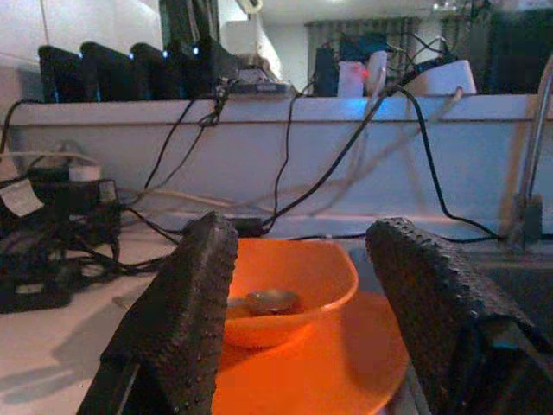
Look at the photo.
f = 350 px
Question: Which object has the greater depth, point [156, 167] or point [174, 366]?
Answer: Point [156, 167]

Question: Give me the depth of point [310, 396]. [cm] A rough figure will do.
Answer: 26 centimeters

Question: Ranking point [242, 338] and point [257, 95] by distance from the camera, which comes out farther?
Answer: Point [257, 95]

